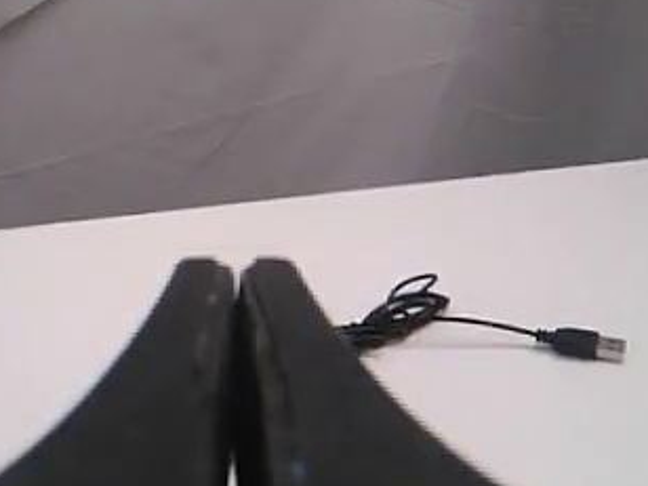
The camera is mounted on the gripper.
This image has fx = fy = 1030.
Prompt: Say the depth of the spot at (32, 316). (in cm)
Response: The spot at (32, 316) is at a depth of 64.0cm.

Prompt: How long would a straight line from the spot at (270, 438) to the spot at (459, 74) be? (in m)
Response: The real-world distance between the spot at (270, 438) and the spot at (459, 74) is approximately 1.074m.

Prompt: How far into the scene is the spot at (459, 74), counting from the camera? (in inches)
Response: From the lens, the spot at (459, 74) is about 44.4in away.

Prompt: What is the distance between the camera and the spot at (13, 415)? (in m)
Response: The spot at (13, 415) has a depth from the camera of 0.555m.

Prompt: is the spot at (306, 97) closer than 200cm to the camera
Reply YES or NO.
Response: YES

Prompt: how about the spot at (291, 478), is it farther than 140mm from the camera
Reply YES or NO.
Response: NO

